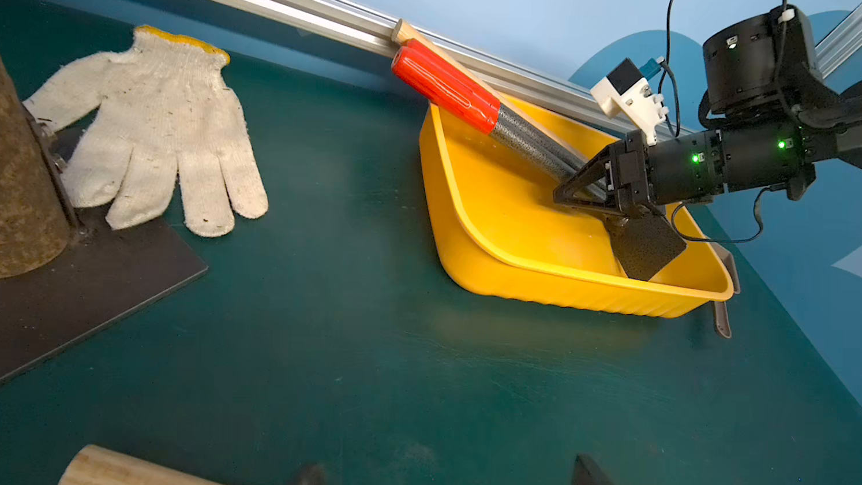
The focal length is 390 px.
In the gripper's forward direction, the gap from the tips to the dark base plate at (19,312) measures 101 millimeters.
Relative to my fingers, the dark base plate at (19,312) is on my left.
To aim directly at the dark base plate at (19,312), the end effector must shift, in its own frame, down.
